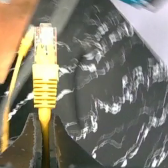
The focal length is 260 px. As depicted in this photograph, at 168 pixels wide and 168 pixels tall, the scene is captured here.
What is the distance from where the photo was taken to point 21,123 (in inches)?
19.76

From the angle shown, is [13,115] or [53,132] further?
[13,115]

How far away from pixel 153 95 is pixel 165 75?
7.7cm

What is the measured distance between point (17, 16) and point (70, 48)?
0.457ft

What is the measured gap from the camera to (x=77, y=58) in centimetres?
60.8

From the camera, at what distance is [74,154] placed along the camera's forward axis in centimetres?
8.9

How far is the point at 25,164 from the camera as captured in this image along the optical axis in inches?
3.04

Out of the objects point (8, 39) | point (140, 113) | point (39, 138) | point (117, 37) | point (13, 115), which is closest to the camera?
point (39, 138)

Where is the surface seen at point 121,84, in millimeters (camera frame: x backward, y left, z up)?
(-639, -87, -1)

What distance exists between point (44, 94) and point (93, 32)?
0.539 metres

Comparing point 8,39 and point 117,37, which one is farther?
point 117,37

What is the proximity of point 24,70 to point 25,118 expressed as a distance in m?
0.099

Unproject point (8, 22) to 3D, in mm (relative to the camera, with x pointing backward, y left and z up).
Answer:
(-546, 163, 131)

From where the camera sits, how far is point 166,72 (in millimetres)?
714

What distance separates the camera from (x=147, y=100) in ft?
2.156

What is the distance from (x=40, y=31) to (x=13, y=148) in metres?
0.069

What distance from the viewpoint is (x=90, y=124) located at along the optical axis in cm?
56.7

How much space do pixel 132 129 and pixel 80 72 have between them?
6.91 inches

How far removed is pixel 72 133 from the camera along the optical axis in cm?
54.3

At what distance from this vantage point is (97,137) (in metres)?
0.565

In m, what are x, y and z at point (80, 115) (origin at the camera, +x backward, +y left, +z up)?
(-0.564, 0.009, -0.068)

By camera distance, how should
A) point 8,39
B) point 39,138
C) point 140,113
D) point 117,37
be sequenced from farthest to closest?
1. point 117,37
2. point 140,113
3. point 8,39
4. point 39,138

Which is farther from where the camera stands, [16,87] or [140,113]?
[140,113]
